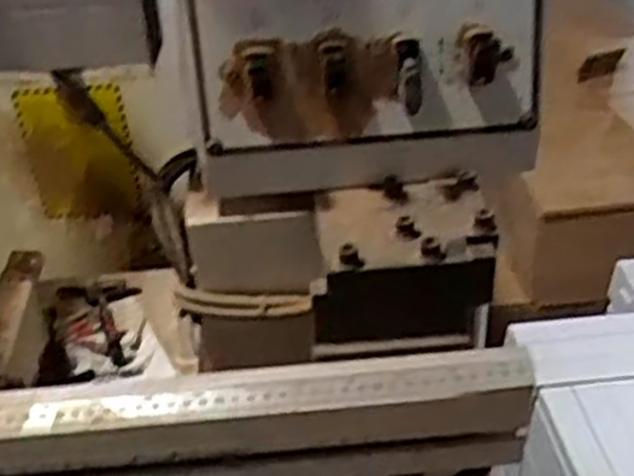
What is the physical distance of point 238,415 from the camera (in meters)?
0.522

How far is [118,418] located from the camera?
519mm

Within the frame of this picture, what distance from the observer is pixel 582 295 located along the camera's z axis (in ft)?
5.861

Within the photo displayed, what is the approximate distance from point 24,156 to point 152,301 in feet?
2.591

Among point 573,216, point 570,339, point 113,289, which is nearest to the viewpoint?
point 113,289

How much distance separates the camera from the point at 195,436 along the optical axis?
52.8 cm

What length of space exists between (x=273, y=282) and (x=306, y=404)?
0.127 metres

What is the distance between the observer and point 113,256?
1976 mm

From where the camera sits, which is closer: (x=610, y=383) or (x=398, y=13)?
(x=398, y=13)

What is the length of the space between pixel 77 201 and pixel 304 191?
135.6cm

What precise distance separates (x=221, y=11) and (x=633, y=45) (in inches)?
75.78

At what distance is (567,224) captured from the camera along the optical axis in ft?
5.574

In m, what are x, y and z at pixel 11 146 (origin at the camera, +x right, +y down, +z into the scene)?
(-0.613, -0.181, 1.739)

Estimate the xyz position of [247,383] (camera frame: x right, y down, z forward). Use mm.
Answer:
(-43, 92, 532)

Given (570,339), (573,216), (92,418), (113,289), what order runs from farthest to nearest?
(573,216) > (570,339) > (113,289) > (92,418)

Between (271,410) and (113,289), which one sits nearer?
(271,410)

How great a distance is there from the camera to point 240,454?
1.774 feet

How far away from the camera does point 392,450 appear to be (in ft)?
1.805

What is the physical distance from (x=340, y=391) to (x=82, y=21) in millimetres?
288

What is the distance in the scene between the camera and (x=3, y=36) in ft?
1.861

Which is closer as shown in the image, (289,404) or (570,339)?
(289,404)

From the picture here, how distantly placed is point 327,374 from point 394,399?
0.045 metres

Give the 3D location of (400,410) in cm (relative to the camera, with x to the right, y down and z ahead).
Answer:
(5.2, 10.8, 52.9)
